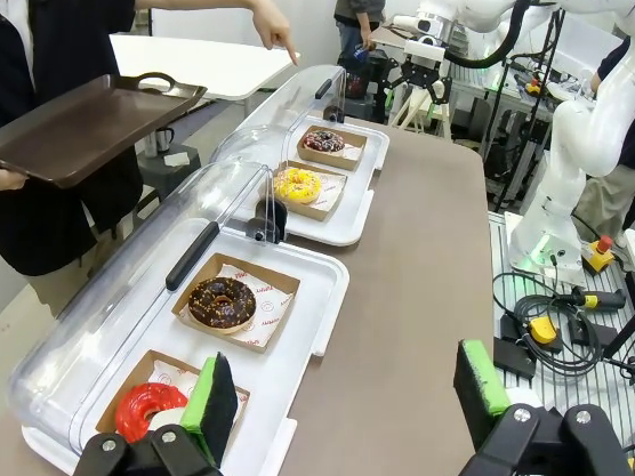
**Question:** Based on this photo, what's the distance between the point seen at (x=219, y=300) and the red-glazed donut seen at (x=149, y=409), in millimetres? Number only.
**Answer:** 184

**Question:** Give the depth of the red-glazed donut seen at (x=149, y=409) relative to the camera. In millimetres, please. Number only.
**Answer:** 413

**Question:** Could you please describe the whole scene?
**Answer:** A brown table holds two white trays with raised transparent covers, and each tray carries two donuts in open cardboard boxes. A person in dark clothing stands to the left, holding a brown tray in one hand and pointing with the other. White robotic arms, cables and other equipment occupy the right side and the background.

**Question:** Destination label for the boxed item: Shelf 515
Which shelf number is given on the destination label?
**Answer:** Shelf 515

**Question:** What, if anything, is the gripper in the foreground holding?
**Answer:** Nothing; its jaws are open.

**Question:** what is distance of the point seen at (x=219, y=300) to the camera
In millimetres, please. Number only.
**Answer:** 552

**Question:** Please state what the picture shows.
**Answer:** The picture shows four donuts in cardboard boxes on white trays with clear covers, with a person holding a brown serving tray beside the table and robotic equipment nearby.

